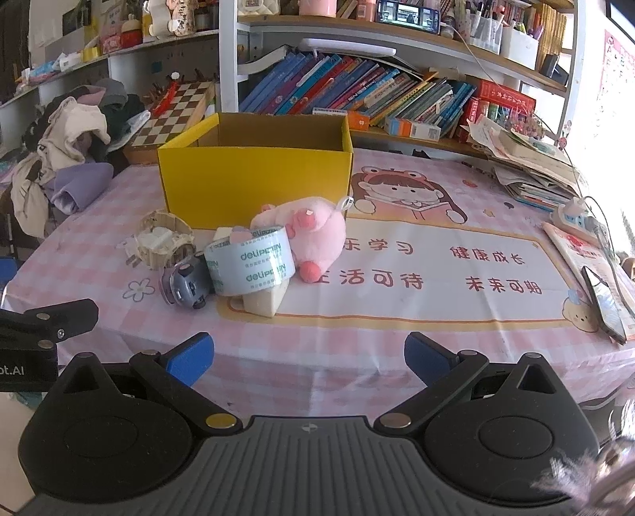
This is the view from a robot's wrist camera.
From where the picture was taken, point (270, 100) is about 702 mm away.
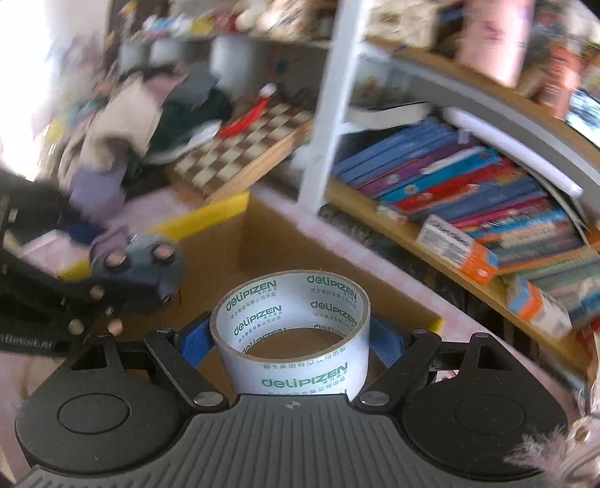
From where the picture was taken, point (515, 341) is about 444 mm away.
